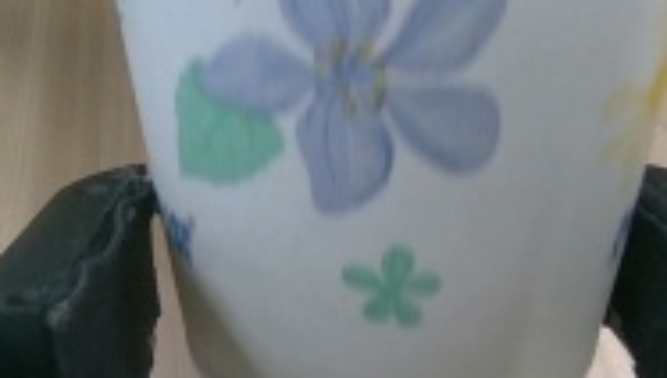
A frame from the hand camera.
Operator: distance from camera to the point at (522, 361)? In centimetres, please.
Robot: About 8.0 centimetres
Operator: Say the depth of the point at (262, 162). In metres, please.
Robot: About 0.067 metres
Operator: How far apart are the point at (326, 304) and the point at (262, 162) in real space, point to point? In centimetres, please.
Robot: About 1.6 centimetres
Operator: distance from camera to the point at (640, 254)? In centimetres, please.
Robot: About 8.8 centimetres
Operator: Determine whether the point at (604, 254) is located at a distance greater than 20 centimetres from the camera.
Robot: No
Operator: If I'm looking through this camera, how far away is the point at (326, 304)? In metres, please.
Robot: About 0.074 metres
